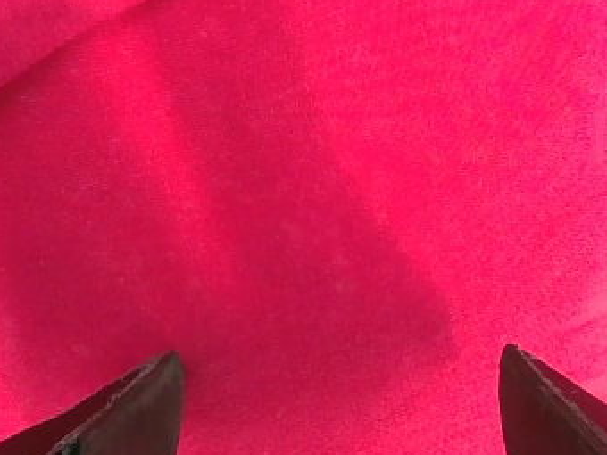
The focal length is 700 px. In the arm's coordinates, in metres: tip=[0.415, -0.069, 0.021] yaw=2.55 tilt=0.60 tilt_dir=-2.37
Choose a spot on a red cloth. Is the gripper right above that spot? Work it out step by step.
Red cloth: pixel (322, 125)
Going straight down, the gripper lands at: (333, 354)
Offset right in the picture ~ -0.002 m
Offset up in the picture ~ 0.051 m
Picture right, in the arm's axes = (cos(yaw), sin(yaw)) = (cos(2.55), sin(2.55)) = (-0.830, 0.558)
Picture up, in the arm's axes = (-sin(yaw), cos(yaw)) = (-0.558, -0.830)
Move = offset right * picture right + offset up * picture up = -0.002 * (-0.830, 0.558) + 0.051 * (-0.558, -0.830) = (-0.027, -0.043) m
Target = tip + move = (0.415, -0.069) + (-0.027, -0.043) = (0.388, -0.112) m
Distance to move = sqrt((-0.027)**2 + (-0.043)**2) = 0.051 m
Lined up (within 0.02 m)? 0.051 >= 0.02, so no
